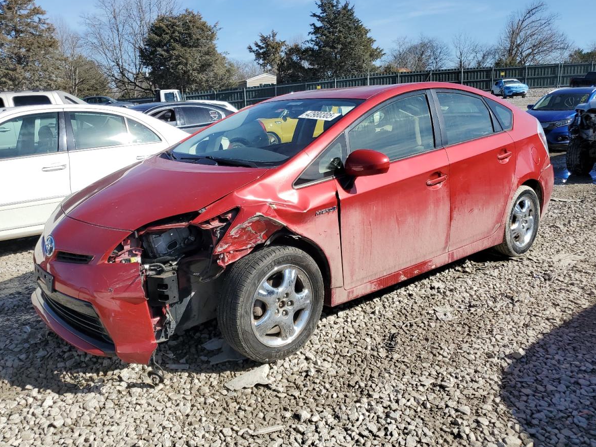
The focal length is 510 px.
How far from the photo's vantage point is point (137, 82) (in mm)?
47143

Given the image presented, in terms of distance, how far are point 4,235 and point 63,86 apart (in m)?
41.3

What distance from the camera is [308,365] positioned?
3.26 meters

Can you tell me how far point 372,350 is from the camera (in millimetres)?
3402

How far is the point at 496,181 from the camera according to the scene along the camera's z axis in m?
4.39

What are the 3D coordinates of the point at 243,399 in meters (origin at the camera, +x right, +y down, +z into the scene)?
(-0.31, 1.01, 2.95)

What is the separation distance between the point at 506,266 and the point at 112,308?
3563 millimetres

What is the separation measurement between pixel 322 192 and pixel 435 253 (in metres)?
1.24

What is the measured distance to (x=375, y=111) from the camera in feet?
12.2

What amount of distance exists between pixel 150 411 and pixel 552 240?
4567 mm

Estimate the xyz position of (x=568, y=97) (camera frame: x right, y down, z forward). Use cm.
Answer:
(677, -317, 1287)

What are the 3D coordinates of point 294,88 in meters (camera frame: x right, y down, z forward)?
(-0.23, -8.53, 32.62)

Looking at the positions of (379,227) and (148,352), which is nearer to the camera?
(148,352)

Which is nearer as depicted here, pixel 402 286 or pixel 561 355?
pixel 561 355

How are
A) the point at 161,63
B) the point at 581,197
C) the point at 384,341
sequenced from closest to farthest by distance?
the point at 384,341 → the point at 581,197 → the point at 161,63

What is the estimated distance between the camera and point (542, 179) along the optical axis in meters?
4.95

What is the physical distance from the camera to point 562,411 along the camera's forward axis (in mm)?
2689

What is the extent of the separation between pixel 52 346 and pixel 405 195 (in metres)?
2.69

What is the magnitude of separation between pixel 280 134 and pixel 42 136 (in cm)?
361

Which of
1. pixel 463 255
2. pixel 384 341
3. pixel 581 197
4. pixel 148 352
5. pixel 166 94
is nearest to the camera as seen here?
pixel 148 352

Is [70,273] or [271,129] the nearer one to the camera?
[70,273]

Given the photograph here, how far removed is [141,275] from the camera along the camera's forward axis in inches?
111

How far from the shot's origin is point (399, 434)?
2581 millimetres
